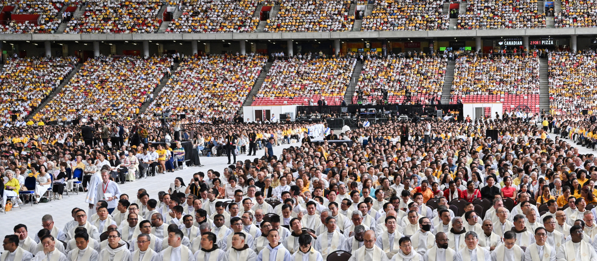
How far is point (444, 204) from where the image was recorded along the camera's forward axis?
35.7 ft

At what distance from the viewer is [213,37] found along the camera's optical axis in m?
60.1

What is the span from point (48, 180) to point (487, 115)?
33.0m

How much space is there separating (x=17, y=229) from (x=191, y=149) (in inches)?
622

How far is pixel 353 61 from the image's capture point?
189 feet

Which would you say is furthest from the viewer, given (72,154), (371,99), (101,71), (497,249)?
(101,71)

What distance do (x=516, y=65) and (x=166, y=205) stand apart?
154ft

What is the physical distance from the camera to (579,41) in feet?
201

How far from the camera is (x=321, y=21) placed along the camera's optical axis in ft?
198

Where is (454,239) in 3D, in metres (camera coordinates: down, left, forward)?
(1.51, -2.16, 9.26)

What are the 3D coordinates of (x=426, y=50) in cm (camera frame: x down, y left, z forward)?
(-749, -1206, 6291)

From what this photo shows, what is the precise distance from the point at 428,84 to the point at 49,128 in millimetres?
28123

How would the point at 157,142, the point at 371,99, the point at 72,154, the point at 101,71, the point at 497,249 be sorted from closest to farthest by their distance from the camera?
1. the point at 497,249
2. the point at 72,154
3. the point at 157,142
4. the point at 371,99
5. the point at 101,71

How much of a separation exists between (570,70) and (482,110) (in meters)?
12.3

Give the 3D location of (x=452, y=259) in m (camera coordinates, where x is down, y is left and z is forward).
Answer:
(1.68, -2.01, 8.69)

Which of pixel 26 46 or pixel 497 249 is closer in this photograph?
pixel 497 249

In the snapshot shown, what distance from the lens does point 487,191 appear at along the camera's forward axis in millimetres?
12672

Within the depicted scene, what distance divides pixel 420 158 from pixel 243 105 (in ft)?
106

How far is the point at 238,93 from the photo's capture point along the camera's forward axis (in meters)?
53.2

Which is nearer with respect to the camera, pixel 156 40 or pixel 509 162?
pixel 509 162

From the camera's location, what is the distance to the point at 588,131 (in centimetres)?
2948

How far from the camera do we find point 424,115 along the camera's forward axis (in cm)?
4269
